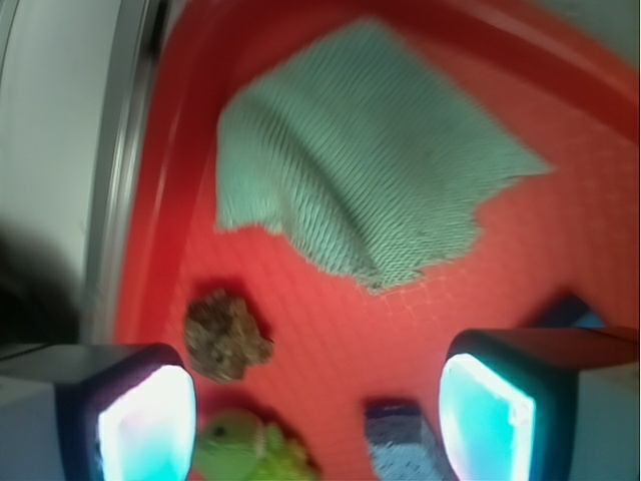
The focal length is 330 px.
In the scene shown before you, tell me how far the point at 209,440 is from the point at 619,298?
216 mm

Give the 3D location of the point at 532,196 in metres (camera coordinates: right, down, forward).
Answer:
(0.096, -0.021, 0.135)

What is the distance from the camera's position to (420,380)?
17.1 cm

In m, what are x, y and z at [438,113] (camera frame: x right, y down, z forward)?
(0.053, -0.052, 0.128)

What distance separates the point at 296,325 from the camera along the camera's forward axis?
16.5 centimetres

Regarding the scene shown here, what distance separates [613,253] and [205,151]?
18.9 cm

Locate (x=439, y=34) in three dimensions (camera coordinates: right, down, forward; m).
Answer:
(0.049, -0.077, 0.115)

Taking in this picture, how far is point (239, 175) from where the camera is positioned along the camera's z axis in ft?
0.45

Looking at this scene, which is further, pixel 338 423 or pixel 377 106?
pixel 338 423

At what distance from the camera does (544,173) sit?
131mm

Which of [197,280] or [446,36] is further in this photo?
[197,280]

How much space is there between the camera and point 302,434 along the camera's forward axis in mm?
191

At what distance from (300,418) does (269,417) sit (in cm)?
1.8

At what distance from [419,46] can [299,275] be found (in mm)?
106

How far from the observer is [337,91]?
12.8 cm

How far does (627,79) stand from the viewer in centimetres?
10.2

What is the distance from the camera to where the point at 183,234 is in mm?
151

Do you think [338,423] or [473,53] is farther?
[338,423]

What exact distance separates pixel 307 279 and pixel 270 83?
0.280ft

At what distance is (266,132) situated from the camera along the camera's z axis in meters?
0.13

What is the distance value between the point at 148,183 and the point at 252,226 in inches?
1.83
